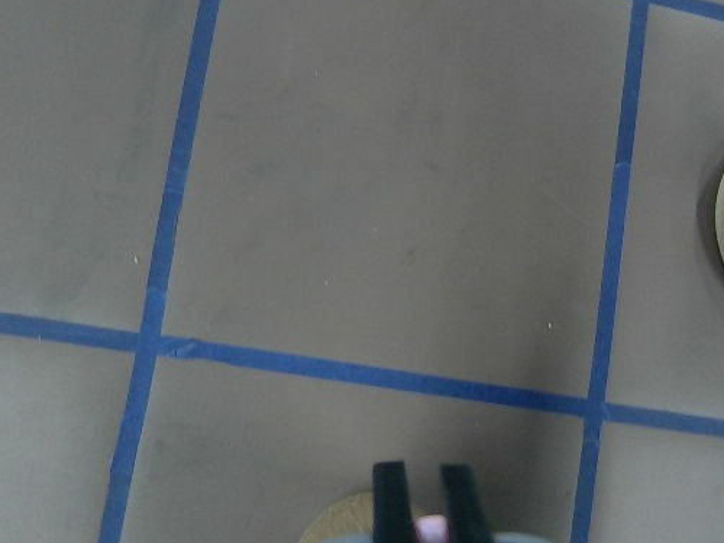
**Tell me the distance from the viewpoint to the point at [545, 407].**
358mm

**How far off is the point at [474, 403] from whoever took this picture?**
353mm

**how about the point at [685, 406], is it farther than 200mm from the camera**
Yep

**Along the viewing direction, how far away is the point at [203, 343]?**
337mm

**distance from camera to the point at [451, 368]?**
353mm

